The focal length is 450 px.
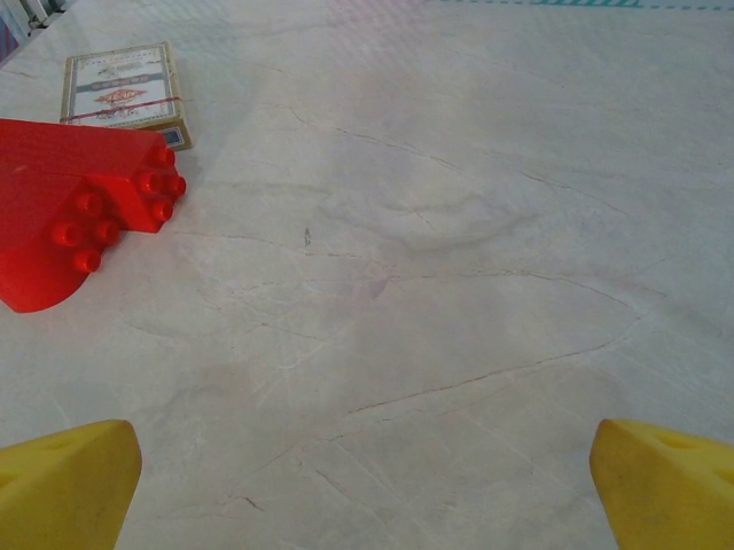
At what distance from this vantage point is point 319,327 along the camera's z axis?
6.76 inches

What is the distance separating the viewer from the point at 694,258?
19.2 cm

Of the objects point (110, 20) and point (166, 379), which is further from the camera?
point (110, 20)

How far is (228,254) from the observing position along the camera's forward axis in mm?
194

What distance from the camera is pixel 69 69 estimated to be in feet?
0.831

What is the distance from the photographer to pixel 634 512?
81mm

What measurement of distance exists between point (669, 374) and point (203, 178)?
0.217 meters

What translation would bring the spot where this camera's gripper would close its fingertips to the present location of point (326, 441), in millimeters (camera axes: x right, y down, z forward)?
(-12, 18, 53)

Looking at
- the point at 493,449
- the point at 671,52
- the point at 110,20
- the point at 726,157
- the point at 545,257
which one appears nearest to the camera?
the point at 493,449

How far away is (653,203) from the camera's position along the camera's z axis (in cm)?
21.3

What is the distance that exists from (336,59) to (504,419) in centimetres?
25.2

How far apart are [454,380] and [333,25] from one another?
11.20 inches

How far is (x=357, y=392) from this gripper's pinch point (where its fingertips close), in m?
0.063

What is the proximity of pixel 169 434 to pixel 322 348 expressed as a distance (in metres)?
0.058

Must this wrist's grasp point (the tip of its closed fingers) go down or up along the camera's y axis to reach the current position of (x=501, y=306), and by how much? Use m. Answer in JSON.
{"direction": "up", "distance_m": 0.023}

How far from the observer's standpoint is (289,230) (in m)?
0.202

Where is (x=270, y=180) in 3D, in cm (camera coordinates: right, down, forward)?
(-4.5, -4.8, 22.3)

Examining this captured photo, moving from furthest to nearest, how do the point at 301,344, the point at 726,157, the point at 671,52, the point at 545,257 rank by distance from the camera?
the point at 671,52
the point at 726,157
the point at 545,257
the point at 301,344

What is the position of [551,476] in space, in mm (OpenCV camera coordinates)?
(59, 62, 139)

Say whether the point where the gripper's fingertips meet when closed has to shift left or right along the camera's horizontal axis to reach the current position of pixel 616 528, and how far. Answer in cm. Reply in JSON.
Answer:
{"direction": "right", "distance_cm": 4.9}

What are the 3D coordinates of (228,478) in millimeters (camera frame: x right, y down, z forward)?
(-41, 62, 138)

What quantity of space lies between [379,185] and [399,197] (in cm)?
1.3

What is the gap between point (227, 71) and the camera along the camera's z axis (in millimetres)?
289

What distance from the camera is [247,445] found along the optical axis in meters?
0.145

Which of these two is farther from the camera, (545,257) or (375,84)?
(375,84)

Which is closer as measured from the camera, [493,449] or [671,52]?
[493,449]
